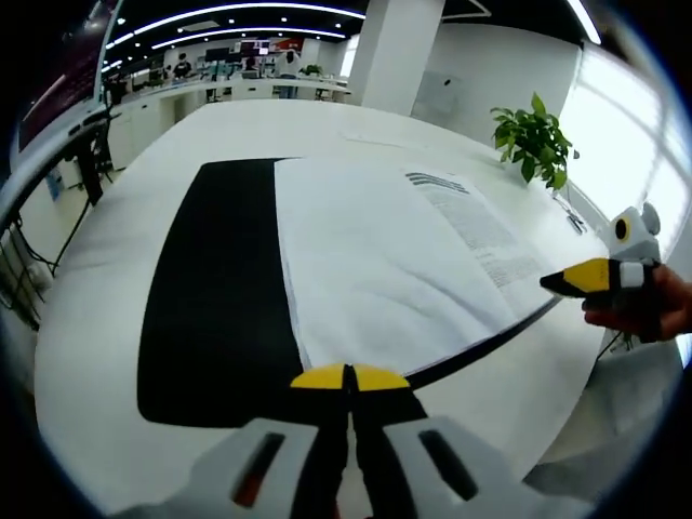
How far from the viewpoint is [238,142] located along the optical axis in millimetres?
333

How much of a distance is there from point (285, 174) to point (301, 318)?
19.8cm

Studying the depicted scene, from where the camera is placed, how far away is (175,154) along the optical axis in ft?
0.915

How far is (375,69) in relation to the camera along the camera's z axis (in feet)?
6.408

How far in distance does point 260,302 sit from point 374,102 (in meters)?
2.950

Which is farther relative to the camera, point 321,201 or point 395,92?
point 395,92

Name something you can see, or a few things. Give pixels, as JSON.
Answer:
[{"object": "green leafy plant", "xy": [530, 136]}]

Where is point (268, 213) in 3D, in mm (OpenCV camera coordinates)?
(-77, -45, 207)

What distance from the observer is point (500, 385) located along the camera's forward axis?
0.128 m

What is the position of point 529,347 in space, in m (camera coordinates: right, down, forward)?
(0.174, 0.085, 0.156)

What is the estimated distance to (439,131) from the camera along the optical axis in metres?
0.896

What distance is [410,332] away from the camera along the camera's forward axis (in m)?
0.144

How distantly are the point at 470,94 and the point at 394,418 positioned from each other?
3331 mm

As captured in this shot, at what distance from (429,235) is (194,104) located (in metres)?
3.668

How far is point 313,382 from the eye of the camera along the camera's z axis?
8.9 centimetres

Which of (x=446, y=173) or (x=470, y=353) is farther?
(x=446, y=173)

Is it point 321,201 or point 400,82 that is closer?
point 321,201

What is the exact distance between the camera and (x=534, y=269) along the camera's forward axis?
229 mm
